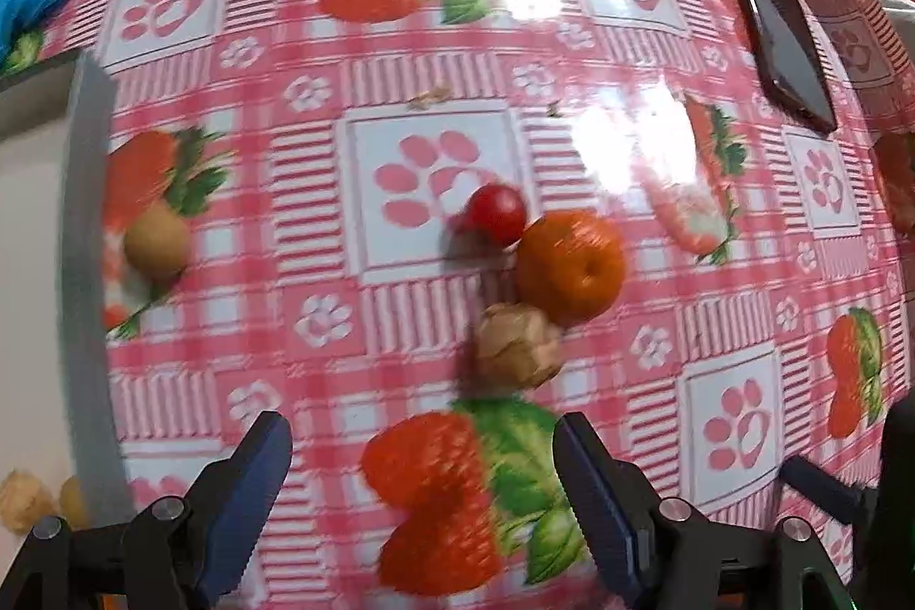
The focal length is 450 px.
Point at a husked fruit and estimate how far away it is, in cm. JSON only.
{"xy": [516, 345], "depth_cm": 14.3}
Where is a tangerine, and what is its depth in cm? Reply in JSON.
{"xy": [571, 268], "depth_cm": 13.8}
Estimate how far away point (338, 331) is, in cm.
16.2
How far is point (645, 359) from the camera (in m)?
0.171
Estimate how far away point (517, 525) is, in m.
0.158
